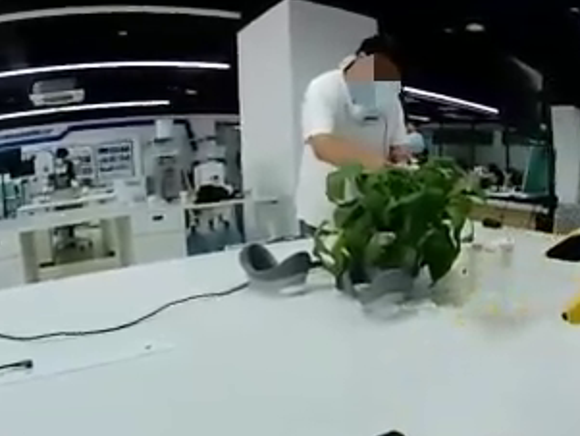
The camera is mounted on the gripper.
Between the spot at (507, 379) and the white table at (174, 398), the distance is 0.44 meters.
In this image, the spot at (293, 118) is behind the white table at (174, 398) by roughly 2.86 meters.
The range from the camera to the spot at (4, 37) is 2.98 meters.
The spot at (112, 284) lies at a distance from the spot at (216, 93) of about 5.63 meters.
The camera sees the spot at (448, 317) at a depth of 0.69 meters.
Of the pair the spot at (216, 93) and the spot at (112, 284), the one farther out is the spot at (216, 93).
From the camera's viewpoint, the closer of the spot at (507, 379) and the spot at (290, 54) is the spot at (507, 379).
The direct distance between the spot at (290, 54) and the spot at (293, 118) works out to 0.56 meters.
